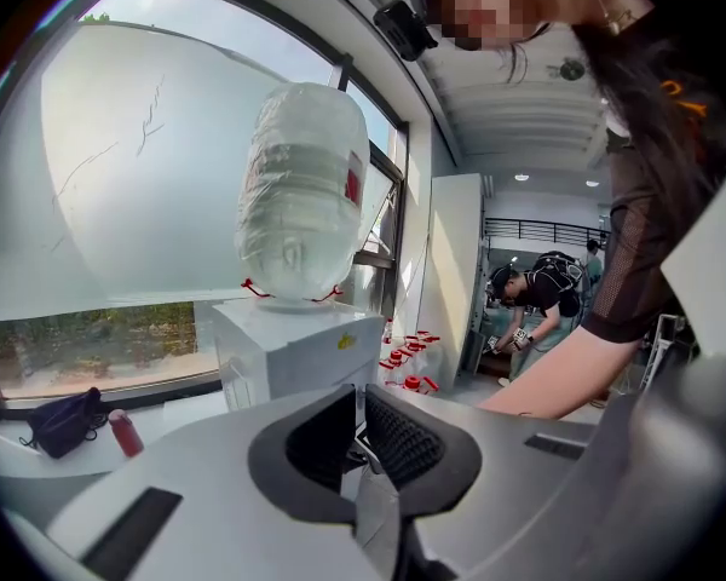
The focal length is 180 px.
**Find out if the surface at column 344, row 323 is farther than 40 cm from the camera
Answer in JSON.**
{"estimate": false}

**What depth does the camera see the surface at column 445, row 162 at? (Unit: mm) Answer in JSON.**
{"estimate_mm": 1729}

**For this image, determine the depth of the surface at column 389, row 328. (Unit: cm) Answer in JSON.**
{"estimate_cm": 135.6}

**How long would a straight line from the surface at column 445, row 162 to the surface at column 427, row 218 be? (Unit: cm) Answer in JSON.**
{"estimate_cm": 96.9}

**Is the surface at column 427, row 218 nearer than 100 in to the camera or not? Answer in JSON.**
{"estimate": true}

